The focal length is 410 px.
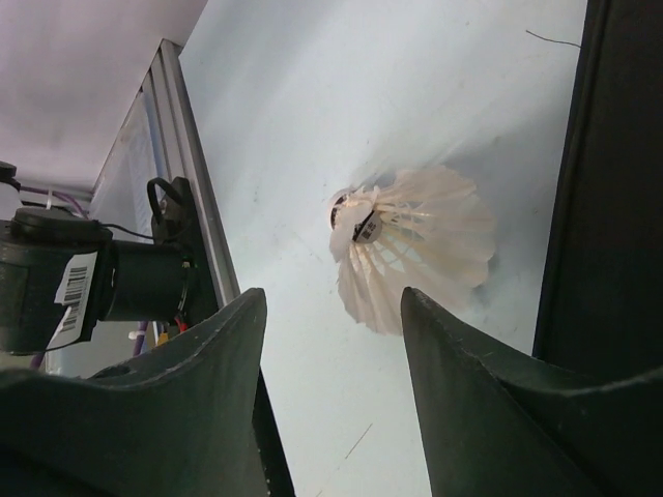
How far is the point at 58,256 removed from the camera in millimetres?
242

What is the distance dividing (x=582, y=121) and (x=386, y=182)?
0.299 feet

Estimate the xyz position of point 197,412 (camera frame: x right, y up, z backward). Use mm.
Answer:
(-27, -31, -78)

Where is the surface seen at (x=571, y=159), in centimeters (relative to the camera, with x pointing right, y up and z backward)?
(8.2, 3.2, -13.9)

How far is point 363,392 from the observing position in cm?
20.2

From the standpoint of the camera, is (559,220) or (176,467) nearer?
(176,467)

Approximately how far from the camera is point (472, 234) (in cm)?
16.5

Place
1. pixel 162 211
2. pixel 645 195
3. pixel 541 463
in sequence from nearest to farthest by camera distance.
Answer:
1. pixel 541 463
2. pixel 645 195
3. pixel 162 211

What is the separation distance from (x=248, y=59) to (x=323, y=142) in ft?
0.450

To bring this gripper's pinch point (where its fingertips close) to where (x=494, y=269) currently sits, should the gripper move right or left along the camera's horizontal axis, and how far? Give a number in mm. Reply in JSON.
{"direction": "right", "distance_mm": 64}

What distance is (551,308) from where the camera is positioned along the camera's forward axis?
0.136 metres

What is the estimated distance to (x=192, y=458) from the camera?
0.248 ft

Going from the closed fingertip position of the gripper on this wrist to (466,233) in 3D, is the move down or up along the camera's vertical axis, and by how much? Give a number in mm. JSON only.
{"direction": "up", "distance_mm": 24}

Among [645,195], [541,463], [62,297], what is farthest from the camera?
[62,297]

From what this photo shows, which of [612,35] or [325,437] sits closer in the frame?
[612,35]

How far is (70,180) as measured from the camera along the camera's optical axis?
60.1 cm

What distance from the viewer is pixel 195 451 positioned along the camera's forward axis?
0.077 meters

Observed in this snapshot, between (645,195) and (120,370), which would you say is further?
(645,195)

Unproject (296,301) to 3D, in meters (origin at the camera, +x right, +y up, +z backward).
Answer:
(-0.024, -0.031, -0.248)

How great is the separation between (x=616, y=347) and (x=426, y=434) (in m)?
0.065

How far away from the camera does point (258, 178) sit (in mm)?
294

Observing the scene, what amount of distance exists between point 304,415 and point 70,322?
0.529 feet

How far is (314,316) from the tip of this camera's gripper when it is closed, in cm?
8.8

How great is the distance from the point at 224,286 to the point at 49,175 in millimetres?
449

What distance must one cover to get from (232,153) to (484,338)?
279 millimetres

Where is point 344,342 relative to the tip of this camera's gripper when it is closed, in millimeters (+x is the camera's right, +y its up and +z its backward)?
(6, -32, -66)

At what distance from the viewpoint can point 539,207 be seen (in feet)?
0.496
